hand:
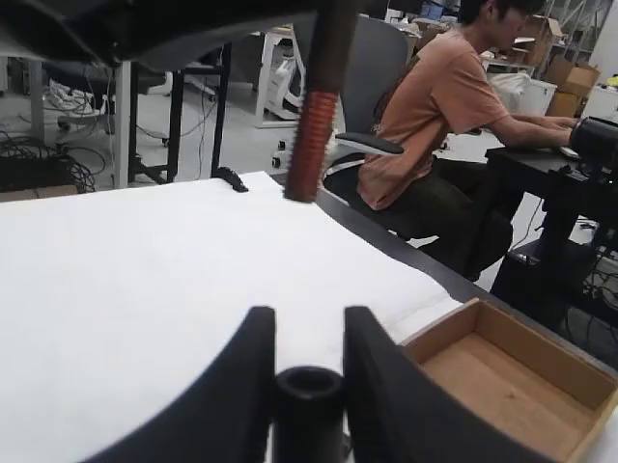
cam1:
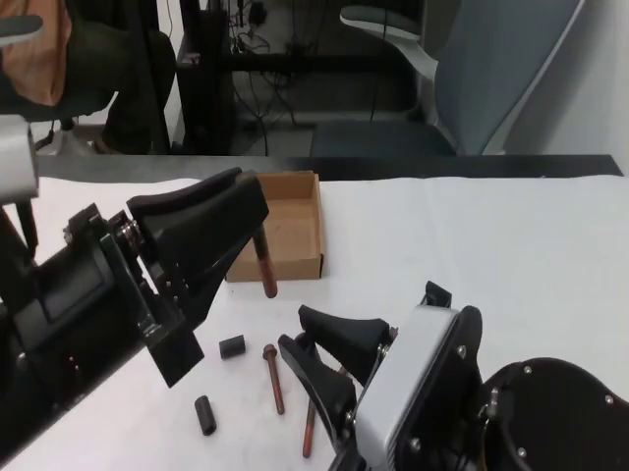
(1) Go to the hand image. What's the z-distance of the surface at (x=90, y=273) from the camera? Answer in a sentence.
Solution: That's 50.3 cm.
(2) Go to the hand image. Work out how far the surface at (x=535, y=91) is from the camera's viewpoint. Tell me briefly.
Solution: 501.5 cm, roughly.
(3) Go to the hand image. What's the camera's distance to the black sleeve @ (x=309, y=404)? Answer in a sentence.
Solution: The camera is 9.9 cm from the black sleeve @ (x=309, y=404).
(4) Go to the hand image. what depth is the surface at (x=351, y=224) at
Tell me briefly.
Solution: Roughly 73.6 cm from the viewpoint.
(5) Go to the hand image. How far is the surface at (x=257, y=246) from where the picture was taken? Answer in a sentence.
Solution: Its depth is about 61.7 cm.
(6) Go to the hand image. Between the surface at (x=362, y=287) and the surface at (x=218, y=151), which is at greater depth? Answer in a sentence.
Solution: That would be the surface at (x=218, y=151).
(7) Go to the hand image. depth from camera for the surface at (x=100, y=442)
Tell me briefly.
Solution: Estimated at 33.4 cm.
